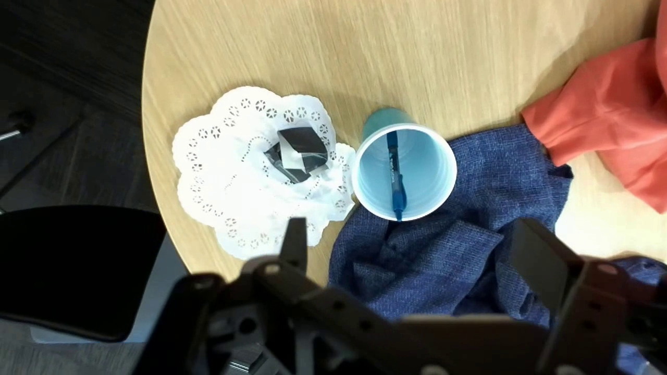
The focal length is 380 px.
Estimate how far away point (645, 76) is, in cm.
40.8
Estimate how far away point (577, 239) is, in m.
0.534
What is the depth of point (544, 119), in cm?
44.7
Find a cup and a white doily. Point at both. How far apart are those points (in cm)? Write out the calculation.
Cup: at (427, 160), depth: about 40.6 cm
White doily: at (239, 197), depth: about 47.2 cm
Gap across the image: about 22.0 cm
Depth gap = 47.2 - 40.6 = 6.6 cm
Total distance = sqrt(gap across the image^2 + depth gap^2) = sqrt(22.0^2 + 6.6^2) = 23.0 cm
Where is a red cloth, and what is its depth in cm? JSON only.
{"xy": [601, 115], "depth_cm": 41.8}
